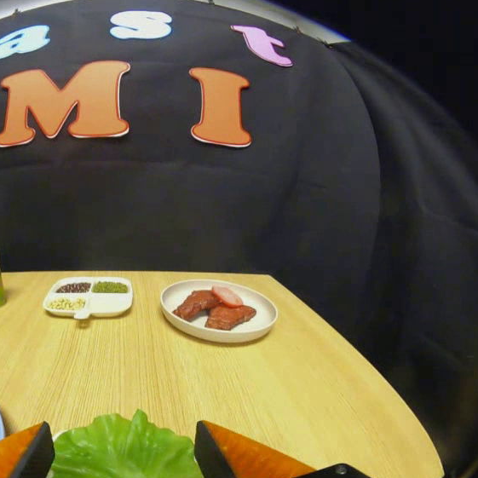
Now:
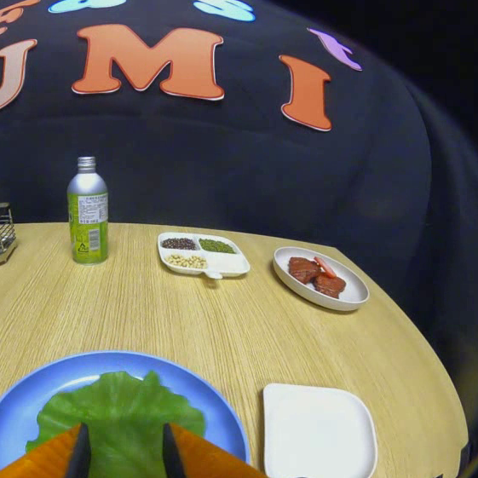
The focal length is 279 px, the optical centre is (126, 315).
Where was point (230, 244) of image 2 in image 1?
[128, 283]
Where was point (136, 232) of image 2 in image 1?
[46, 279]
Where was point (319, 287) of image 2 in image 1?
[210, 319]
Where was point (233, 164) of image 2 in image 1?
[144, 201]
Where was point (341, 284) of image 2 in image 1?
[246, 313]
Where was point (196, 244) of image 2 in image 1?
[90, 287]
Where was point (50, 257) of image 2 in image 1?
out of view
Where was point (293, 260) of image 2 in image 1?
[193, 293]
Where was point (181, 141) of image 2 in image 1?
[90, 185]
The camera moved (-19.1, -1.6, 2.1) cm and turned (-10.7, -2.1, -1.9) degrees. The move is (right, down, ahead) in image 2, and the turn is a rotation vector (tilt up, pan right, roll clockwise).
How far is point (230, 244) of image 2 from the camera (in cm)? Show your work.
Same point in image 1: (128, 283)
Lens distortion: too large to triangulate
Estimated depth ≈ 54.6 cm
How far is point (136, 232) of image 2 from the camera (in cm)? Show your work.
Same point in image 1: (46, 279)
Lens distortion: too large to triangulate
Estimated depth ≈ 62.5 cm
